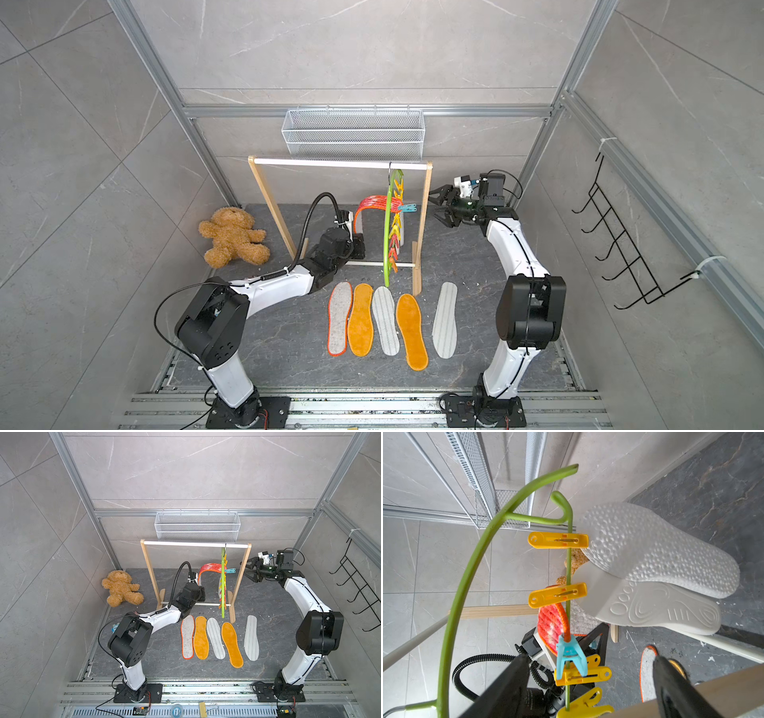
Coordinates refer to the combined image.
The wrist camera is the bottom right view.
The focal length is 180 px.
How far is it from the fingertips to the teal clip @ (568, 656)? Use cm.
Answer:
8.2 centimetres
